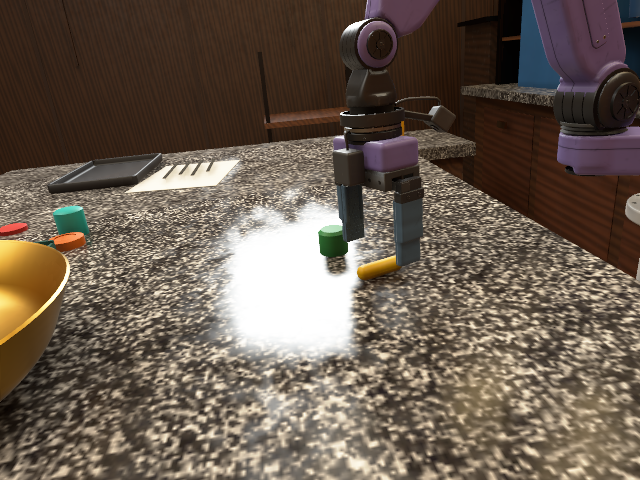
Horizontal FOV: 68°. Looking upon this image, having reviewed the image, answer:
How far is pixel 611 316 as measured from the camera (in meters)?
0.45

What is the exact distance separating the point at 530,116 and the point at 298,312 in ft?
8.34

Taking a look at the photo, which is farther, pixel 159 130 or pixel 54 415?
pixel 159 130

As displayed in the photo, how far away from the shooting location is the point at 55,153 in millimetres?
4371

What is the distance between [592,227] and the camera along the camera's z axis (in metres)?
2.21

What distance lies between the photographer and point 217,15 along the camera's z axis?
413.3 centimetres

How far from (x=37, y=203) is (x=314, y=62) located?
3.66 metres

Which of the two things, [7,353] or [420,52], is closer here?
[7,353]

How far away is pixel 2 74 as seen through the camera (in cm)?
410.0

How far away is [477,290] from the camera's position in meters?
0.52

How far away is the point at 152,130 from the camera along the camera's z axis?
173.16 inches

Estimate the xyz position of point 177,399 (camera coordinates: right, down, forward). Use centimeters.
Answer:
(-11.8, 13.2, 38.9)

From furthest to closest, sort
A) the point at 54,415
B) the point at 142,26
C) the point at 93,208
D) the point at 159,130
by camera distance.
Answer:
1. the point at 159,130
2. the point at 142,26
3. the point at 93,208
4. the point at 54,415

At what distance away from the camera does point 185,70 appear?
425.5cm

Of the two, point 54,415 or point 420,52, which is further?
point 420,52

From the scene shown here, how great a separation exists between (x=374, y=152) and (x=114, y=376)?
1.076 ft

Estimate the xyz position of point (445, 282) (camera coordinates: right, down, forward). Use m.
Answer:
(0.144, 0.049, 0.543)

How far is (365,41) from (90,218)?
2.315 feet

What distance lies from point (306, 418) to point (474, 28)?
3.64m

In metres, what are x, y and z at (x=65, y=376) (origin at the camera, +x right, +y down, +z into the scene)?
(-0.234, 0.126, 0.434)

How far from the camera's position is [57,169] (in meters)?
1.52

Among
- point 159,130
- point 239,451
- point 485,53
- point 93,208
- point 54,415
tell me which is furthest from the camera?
point 159,130

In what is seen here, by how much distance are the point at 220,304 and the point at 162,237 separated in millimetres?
296
